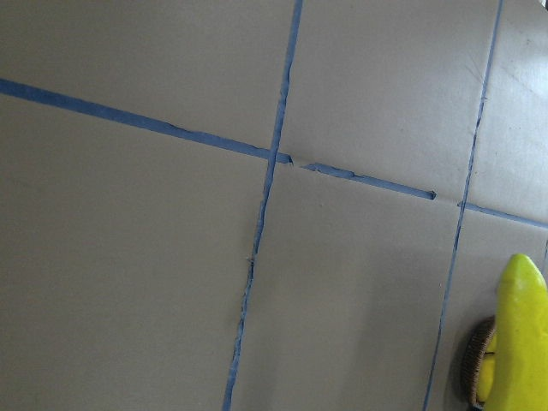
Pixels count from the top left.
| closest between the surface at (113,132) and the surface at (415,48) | the surface at (113,132) |
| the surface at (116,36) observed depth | 30.6 centimetres |
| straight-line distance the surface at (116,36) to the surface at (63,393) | 28.2 centimetres |
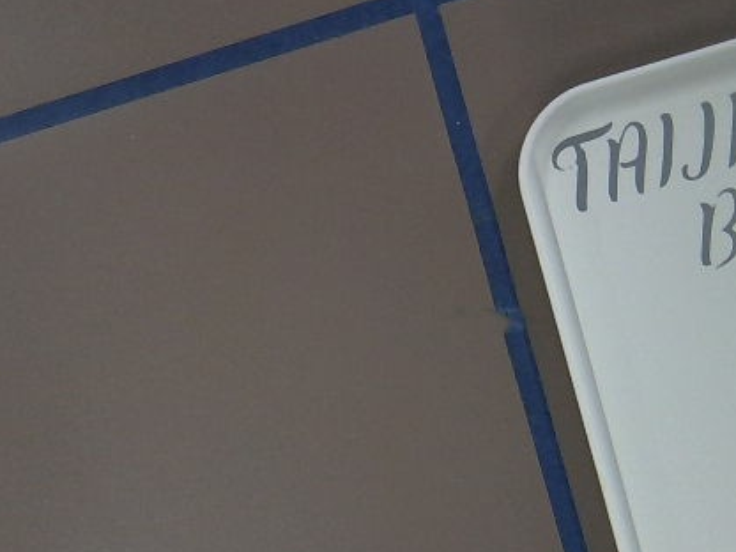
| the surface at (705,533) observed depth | 34.5 centimetres |
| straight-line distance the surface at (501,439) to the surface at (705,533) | 9.3 centimetres |
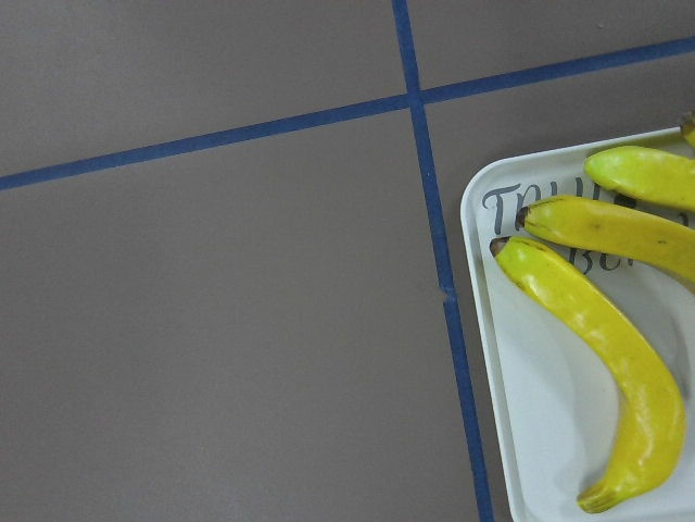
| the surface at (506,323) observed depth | 34.5 centimetres |
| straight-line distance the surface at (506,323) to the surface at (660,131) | 15.8 centimetres |
